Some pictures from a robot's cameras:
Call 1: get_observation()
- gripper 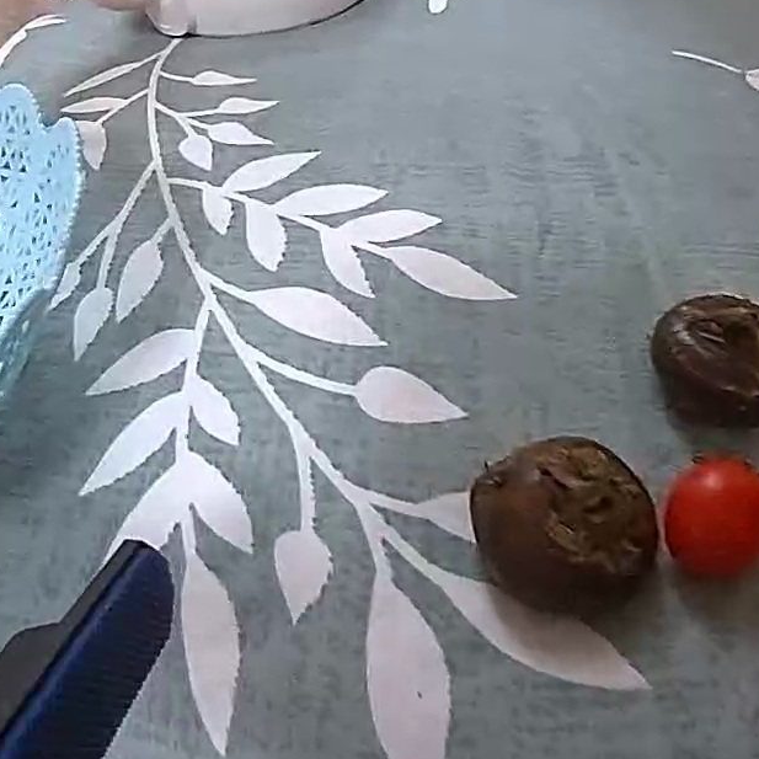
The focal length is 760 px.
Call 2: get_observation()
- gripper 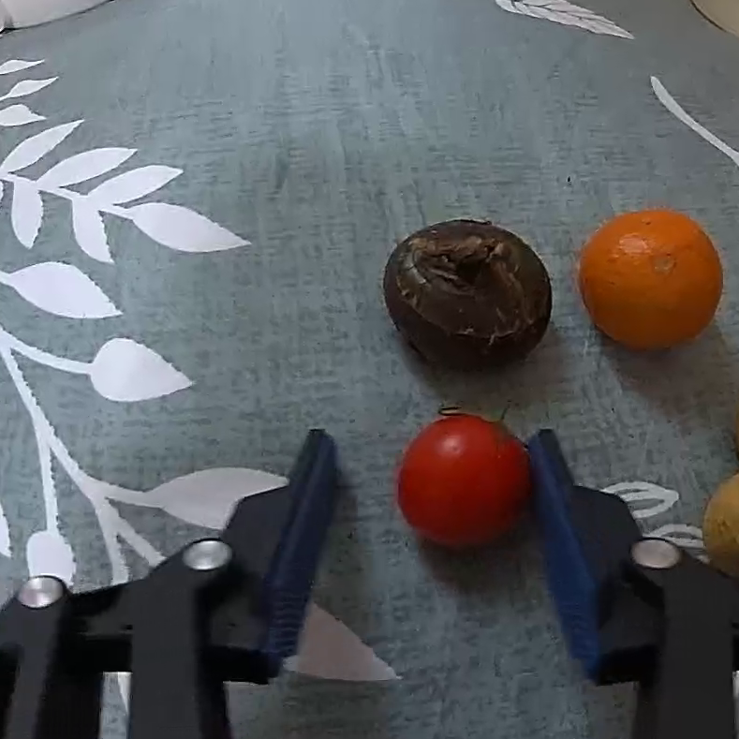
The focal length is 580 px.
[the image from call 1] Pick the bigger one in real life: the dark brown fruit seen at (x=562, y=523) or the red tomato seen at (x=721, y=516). The dark brown fruit.
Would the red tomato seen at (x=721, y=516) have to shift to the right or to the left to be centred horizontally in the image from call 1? Left.
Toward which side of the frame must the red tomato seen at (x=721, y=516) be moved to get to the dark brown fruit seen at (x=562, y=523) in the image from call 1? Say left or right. Left.
